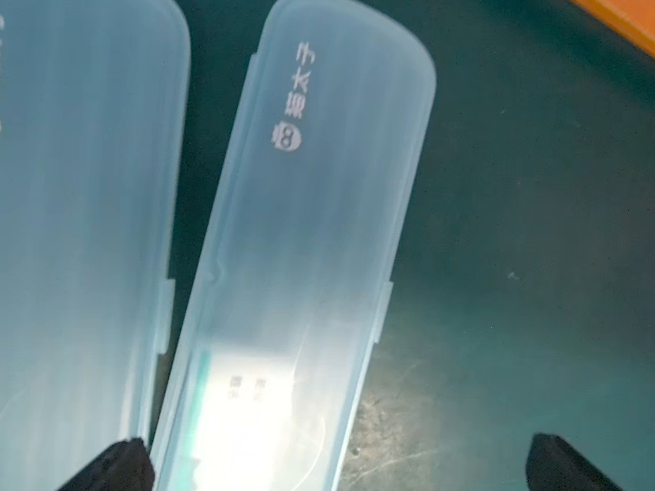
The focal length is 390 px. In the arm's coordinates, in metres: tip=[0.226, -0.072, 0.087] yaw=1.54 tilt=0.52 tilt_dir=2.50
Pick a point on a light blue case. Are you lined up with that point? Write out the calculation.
Light blue case: at (30, 319)
Where the gripper would land: (288, 345)
Gap right in the image ≈ -0.089 m
Gap up in the image ≈ 0.016 m
Image right, in the arm's axes = (cos(yaw), sin(yaw)) = (cos(1.54), sin(1.54)) = (0.031, 1.000)
Image up, in the arm's axes = (-sin(yaw), cos(yaw)) = (-1.000, 0.031)
Move = gap right · image right + gap up · image up = -0.089 · (0.031, 1.000) + 0.016 · (-1.000, 0.031) = (-0.019, -0.089) m
Target = tip + move = (0.226, -0.072) + (-0.019, -0.089) = (0.207, -0.161) m
Length of the move = √((-0.019)² + (-0.089)²) = 0.091 m
Lined up (within 0.02 m)? 0.091 ≥ 0.02, so no
